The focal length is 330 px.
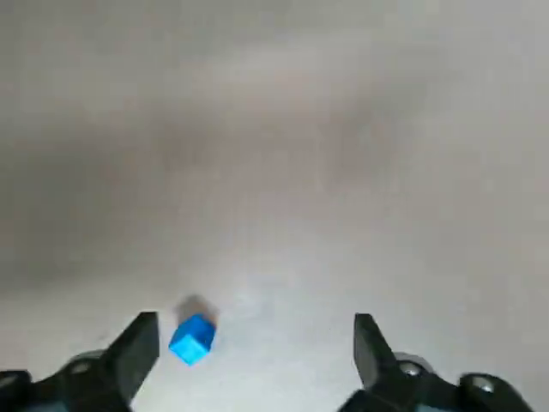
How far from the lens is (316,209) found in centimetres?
19.9

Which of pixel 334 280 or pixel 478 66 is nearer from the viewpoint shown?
pixel 478 66

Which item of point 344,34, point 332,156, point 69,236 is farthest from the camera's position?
point 69,236

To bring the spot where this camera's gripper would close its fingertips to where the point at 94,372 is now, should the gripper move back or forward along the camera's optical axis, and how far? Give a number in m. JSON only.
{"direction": "back", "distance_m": 0.061}

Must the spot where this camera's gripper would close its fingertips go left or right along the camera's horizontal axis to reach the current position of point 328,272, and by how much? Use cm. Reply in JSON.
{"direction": "right", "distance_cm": 4.2}

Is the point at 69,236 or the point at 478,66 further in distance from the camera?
the point at 69,236

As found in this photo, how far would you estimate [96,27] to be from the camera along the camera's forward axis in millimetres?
171

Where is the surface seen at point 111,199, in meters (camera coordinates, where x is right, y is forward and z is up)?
(-0.101, 0.204, 0.007)

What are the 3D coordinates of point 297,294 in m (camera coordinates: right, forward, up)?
(0.014, 0.221, -0.056)

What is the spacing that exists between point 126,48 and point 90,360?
152 mm

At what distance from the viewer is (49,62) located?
177mm

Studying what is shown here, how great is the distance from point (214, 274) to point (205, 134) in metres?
0.090

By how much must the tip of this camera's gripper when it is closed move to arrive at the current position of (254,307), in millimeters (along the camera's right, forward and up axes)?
(-6, 70, -15)

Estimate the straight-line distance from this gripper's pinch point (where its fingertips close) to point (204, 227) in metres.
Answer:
0.075

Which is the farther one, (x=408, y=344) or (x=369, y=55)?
(x=408, y=344)

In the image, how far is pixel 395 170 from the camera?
0.620ft

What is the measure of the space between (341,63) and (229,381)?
23.1 centimetres

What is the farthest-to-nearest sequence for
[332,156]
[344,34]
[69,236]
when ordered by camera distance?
[69,236] > [332,156] > [344,34]

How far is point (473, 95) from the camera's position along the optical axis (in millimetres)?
173

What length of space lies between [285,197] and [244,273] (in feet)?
0.191

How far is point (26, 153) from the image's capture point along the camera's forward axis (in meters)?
0.196

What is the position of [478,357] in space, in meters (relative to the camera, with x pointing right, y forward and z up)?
(0.141, 0.230, -0.103)

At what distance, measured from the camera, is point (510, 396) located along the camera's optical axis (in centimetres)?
8.4

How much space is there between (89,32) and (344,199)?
164mm

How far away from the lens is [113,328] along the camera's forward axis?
0.238 m

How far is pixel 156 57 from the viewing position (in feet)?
0.572

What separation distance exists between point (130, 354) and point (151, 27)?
6.10 inches
